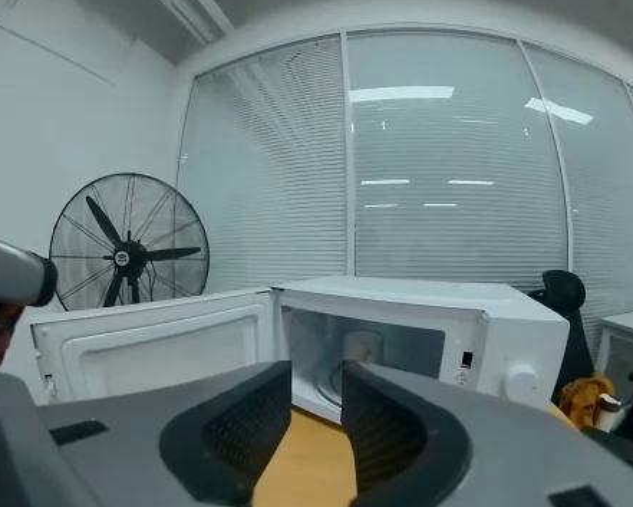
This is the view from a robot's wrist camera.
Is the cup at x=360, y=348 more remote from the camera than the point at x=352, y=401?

Yes.

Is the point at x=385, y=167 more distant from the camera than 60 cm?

Yes.

